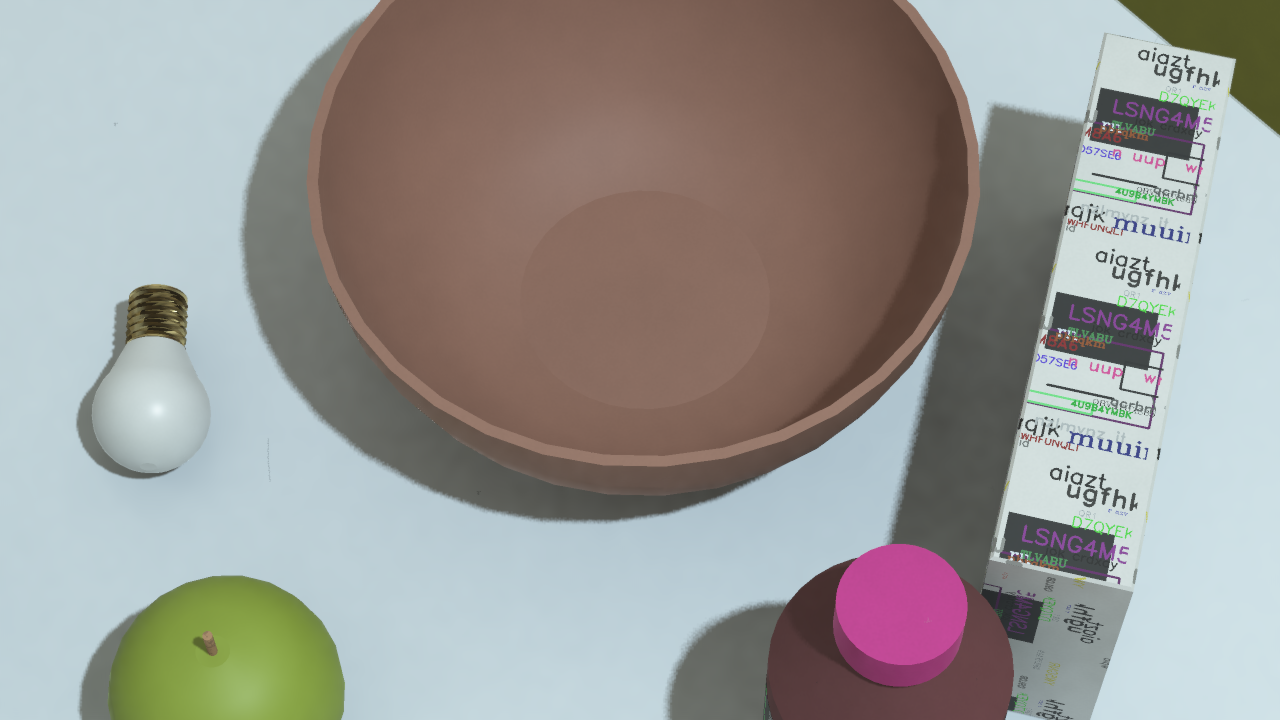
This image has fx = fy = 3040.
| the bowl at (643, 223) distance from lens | 87.6 centimetres. |
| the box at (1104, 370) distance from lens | 75.3 centimetres. |
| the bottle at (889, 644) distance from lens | 68.6 centimetres. |
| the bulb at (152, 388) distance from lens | 82.0 centimetres. |
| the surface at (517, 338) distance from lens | 85.8 centimetres. |
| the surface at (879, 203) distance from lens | 85.2 centimetres. |
